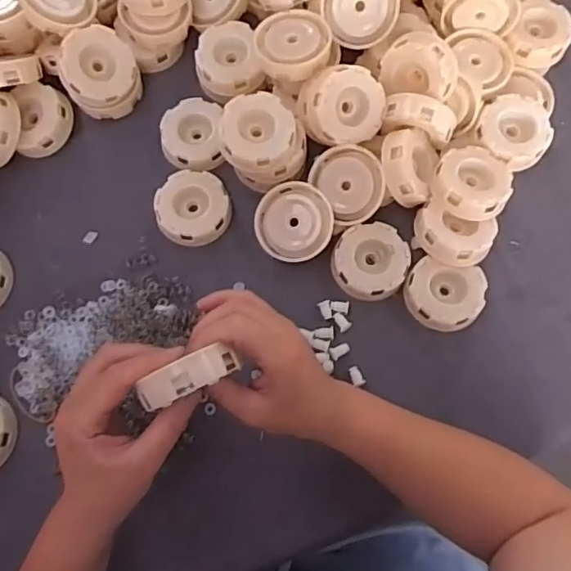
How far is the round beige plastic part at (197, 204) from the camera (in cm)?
48.3
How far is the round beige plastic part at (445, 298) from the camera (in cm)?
45.8
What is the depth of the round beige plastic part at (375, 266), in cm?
46.4
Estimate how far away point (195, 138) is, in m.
0.488
